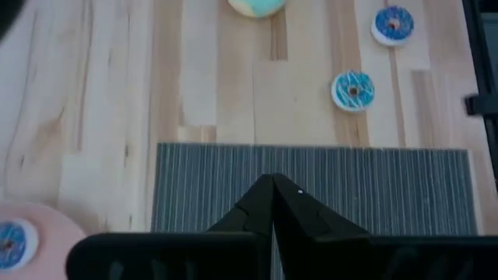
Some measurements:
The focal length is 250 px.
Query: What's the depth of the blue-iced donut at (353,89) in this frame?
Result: approx. 0.286 meters
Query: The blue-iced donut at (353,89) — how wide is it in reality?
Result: approx. 0.047 meters
